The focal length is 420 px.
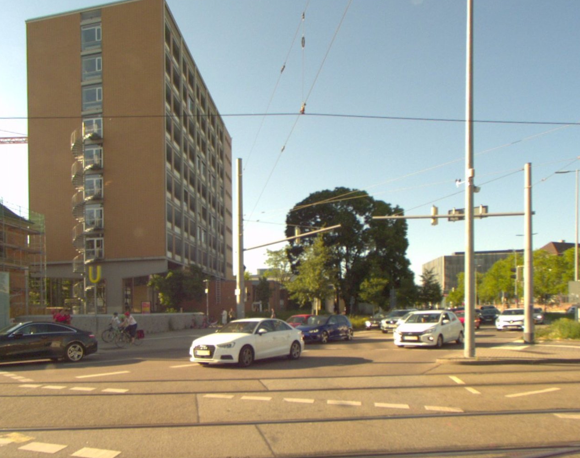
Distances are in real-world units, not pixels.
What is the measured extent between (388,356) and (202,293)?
31737 millimetres

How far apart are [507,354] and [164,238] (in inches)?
1501

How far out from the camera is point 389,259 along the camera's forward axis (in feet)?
200

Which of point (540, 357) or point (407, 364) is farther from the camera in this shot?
point (540, 357)

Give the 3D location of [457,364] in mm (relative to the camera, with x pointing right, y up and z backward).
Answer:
(4553, -3831, -12276)

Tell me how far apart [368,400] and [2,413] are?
6426 millimetres

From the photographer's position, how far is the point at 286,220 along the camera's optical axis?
70.5m

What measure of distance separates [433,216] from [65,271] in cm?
4302

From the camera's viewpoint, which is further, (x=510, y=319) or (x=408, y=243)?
(x=408, y=243)

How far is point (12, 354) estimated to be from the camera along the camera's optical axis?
35.8 ft

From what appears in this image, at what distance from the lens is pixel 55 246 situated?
47.5 metres

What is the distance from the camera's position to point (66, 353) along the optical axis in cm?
1237

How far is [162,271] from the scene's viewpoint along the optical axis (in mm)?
46676

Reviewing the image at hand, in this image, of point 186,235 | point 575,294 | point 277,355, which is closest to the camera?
point 277,355

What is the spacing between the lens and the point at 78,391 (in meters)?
7.63

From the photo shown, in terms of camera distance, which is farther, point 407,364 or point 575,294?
point 575,294

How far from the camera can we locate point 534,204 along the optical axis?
19.4m

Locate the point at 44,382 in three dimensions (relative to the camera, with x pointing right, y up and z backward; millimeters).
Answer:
(-5886, -3568, -8682)

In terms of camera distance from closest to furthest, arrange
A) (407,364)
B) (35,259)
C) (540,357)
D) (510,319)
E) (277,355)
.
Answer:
1. (277,355)
2. (407,364)
3. (540,357)
4. (510,319)
5. (35,259)

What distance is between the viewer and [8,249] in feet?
119

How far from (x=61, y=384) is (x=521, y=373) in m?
11.4

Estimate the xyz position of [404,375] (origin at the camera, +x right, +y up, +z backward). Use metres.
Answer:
(2.83, -3.73, -10.85)

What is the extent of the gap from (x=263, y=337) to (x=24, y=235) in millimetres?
37318
